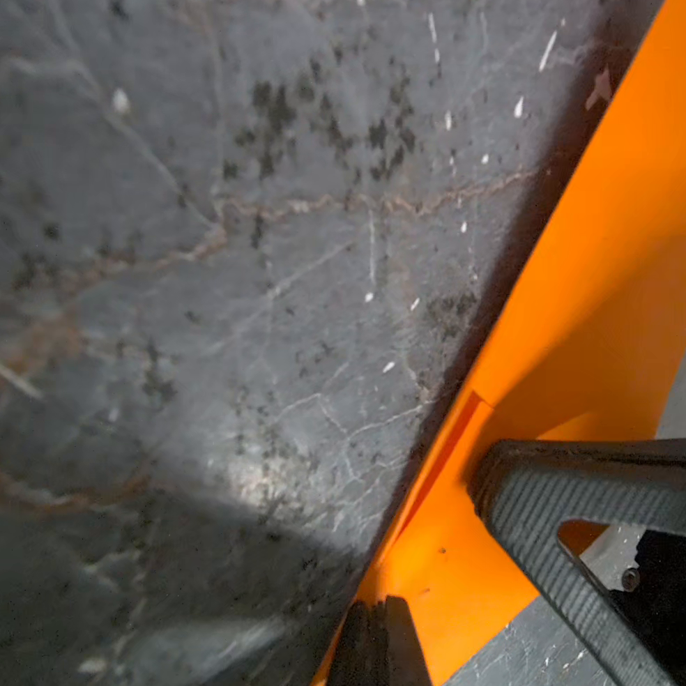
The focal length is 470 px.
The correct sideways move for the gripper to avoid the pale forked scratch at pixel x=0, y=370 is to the right.
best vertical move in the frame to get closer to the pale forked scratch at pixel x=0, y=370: up
